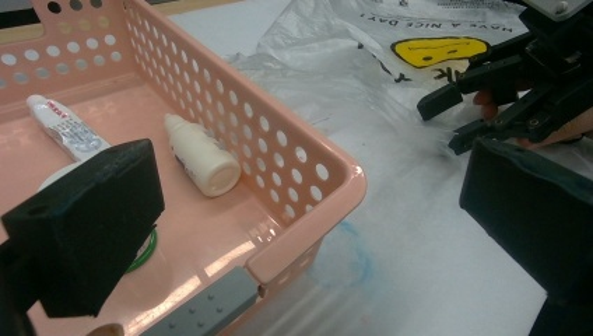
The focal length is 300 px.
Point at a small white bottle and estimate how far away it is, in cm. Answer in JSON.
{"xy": [213, 168], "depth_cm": 19.2}
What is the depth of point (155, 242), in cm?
18.4
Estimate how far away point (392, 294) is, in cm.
18.0
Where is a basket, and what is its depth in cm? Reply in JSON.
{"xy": [112, 62], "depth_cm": 28.7}
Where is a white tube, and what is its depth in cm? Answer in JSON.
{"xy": [73, 135], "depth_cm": 21.7}
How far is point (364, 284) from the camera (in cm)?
18.3
